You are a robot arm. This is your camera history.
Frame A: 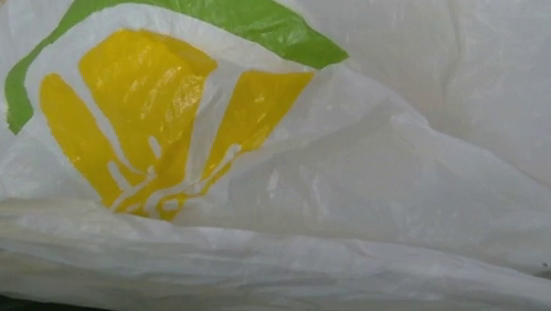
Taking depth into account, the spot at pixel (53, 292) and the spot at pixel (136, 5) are 2.6 in apart.
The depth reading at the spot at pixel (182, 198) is 3.7 in.
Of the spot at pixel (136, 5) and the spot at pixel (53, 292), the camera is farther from the spot at pixel (136, 5).
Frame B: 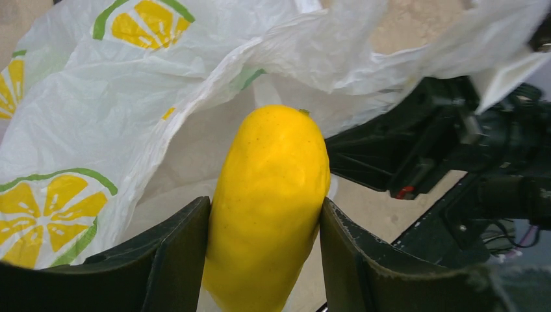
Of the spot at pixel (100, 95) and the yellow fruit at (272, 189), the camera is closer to the yellow fruit at (272, 189).
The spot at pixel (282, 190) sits 4.7 in from the camera.
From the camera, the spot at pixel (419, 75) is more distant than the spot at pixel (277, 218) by 1.8 in.
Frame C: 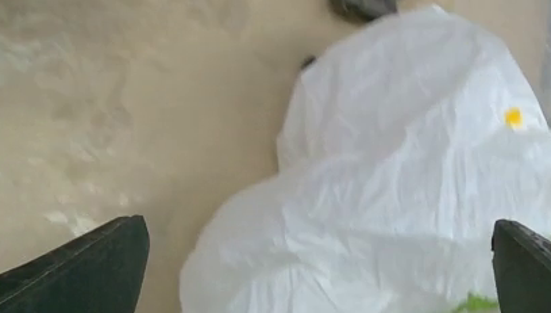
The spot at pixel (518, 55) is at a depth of 23.5 in.
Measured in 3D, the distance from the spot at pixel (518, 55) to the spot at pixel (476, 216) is 15.4 in.
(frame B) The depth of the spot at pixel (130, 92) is 6.9 in.
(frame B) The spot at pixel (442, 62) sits 5.9 in from the camera.
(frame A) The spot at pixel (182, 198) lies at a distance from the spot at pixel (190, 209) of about 0.1 in.
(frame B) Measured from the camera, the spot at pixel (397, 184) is 8.4 in away.
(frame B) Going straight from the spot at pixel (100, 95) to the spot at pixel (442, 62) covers 7.7 in.
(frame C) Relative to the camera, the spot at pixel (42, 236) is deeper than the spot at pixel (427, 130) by 2.8 in.
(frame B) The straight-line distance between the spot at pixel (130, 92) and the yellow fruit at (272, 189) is 4.7 in.
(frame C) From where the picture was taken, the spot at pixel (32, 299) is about 3.9 in away.
